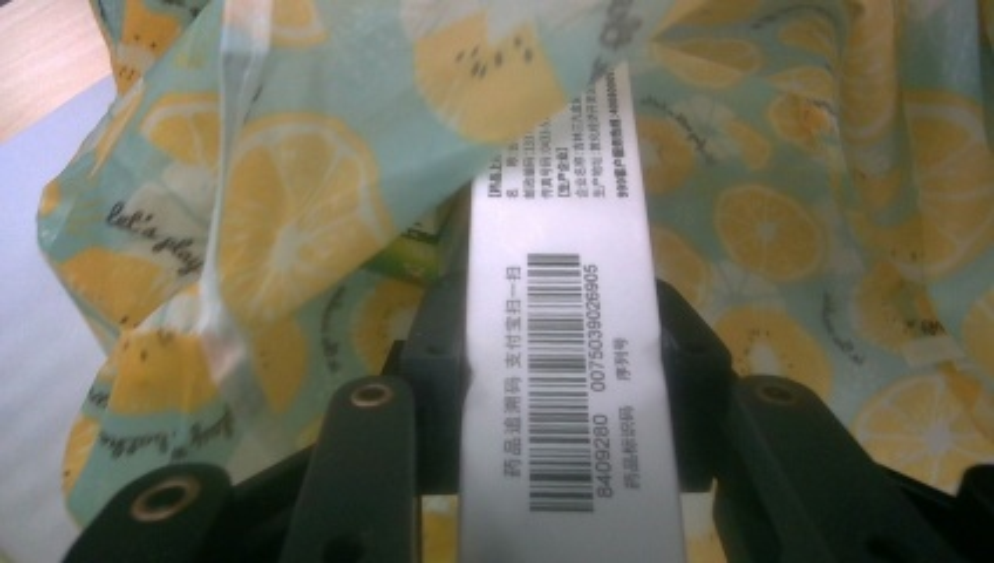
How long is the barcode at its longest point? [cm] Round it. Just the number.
4

